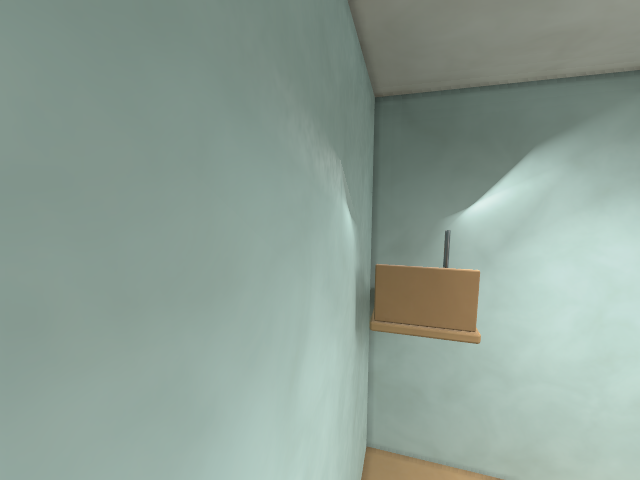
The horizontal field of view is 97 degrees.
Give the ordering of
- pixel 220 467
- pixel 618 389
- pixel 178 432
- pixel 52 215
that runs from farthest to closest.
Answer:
pixel 618 389 > pixel 220 467 > pixel 178 432 > pixel 52 215

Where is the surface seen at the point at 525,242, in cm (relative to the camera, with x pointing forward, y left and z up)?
(174.9, -127.1, -1.5)

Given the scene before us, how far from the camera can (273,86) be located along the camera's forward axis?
47.4 centimetres

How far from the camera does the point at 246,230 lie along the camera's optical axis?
1.344ft

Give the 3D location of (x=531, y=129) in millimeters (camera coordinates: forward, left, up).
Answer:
(1670, -1249, 652)

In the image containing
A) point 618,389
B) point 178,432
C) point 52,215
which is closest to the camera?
point 52,215

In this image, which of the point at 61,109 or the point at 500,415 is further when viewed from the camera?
the point at 500,415

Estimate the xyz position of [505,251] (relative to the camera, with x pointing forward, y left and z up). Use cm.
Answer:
(178.6, -117.1, -7.3)

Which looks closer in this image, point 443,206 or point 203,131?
point 203,131

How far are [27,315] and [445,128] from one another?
6.694ft

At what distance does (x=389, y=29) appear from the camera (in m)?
1.156

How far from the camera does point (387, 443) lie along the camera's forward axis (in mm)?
2172

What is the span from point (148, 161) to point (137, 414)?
0.731 ft

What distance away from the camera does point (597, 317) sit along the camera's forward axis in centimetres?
169.0

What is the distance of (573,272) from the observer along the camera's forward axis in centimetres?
169.7

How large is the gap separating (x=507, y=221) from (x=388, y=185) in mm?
766

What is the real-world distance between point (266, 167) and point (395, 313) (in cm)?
103.7

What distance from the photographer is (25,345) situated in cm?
17.2

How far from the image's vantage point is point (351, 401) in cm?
141.5

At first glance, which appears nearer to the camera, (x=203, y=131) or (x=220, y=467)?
(x=203, y=131)

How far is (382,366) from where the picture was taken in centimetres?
210.9

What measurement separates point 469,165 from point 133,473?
6.596 feet

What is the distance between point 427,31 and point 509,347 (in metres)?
1.880
